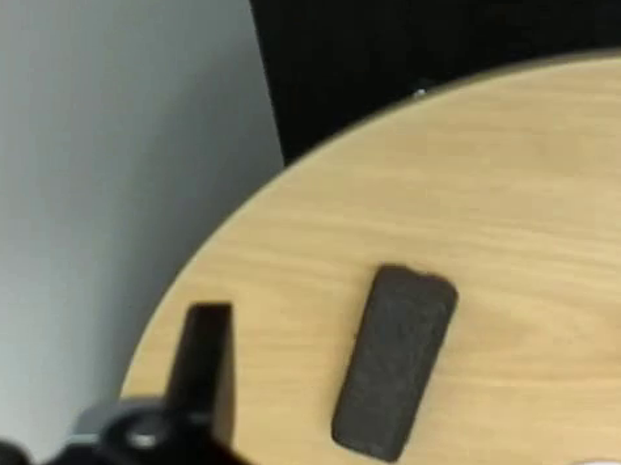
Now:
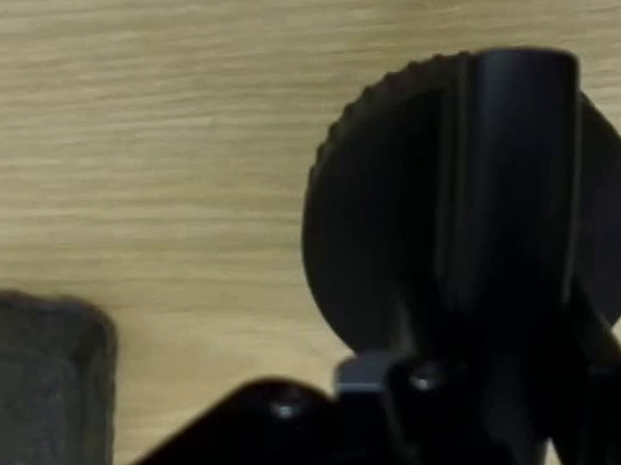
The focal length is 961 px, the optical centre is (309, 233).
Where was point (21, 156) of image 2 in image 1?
[435, 189]
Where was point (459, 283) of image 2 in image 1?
moved
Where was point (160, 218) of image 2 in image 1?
[504, 235]
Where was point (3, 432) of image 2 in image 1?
[388, 343]
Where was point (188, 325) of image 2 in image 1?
[501, 300]
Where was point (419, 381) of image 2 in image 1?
on the gripper
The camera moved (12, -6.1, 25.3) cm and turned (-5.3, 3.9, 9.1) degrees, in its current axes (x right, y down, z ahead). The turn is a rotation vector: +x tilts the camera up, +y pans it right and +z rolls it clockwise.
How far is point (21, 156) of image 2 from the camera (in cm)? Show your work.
Same point in image 1: (435, 189)
Lens distortion: small
Without the rotation = (435, 189) rotated by (5.3, -3.9, -9.1) degrees = (354, 86)
Shift in x = 354 - 21 = 333 px
Pixels from centre = 354 - 309 = 45 px
Depth = (focal length * move right - pixels from centre * move ahead) / shift = (961 * 12 - 45 * 25.3) / 333 = (11532 - 1138.5) / 333 = 10393.5 / 333 = 31.2 cm
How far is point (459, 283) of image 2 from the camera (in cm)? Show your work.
Same point in image 1: it moved, so can't triangulate
Depth by eye ≈ 15.1 cm
